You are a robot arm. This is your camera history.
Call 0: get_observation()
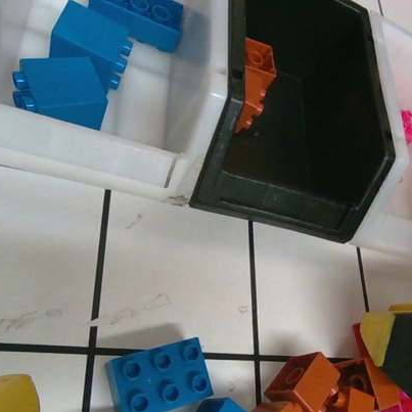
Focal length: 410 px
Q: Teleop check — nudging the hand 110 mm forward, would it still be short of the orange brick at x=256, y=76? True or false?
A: true
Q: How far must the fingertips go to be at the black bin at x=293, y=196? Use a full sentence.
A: Distance from the claw tips to the black bin at x=293, y=196 is estimated at 181 mm.
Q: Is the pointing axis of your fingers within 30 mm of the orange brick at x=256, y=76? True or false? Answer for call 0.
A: false
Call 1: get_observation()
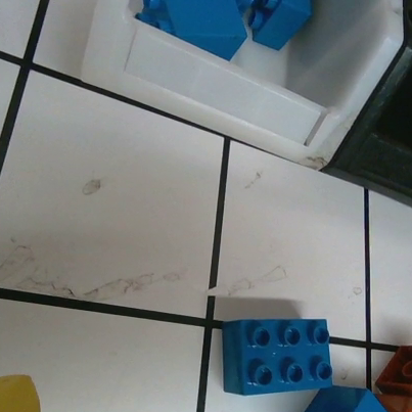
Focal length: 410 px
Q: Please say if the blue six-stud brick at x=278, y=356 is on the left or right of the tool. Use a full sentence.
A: Compared with the jaws, the blue six-stud brick at x=278, y=356 is off to the right.
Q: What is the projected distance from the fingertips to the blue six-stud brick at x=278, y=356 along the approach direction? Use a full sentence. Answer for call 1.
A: The gripper's remaining advance to be level with the blue six-stud brick at x=278, y=356 is 70 mm.
